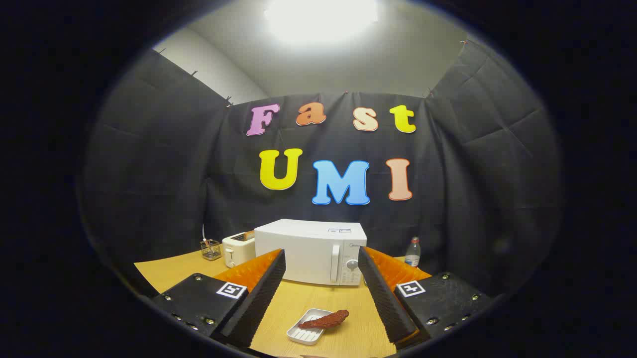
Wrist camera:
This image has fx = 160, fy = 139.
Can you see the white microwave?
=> yep
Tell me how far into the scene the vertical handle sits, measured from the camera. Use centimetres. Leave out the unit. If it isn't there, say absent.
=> 45.7
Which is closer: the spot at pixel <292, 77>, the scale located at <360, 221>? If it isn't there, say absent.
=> absent
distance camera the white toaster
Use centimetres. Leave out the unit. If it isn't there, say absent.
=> 54.1
